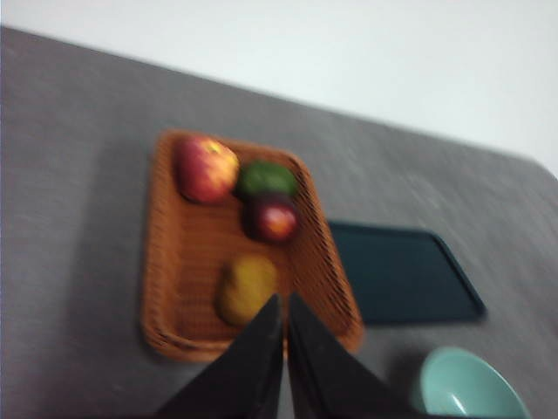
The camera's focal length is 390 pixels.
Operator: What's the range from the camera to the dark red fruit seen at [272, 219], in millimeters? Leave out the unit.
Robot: 437
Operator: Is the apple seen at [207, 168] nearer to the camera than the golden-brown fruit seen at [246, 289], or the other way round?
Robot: golden-brown fruit
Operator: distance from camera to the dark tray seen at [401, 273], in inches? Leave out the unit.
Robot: 21.3
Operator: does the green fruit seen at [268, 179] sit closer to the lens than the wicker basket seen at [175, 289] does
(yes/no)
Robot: No.
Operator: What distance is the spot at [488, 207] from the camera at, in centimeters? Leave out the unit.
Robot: 79.5
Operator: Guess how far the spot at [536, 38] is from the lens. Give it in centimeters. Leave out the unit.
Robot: 84.8
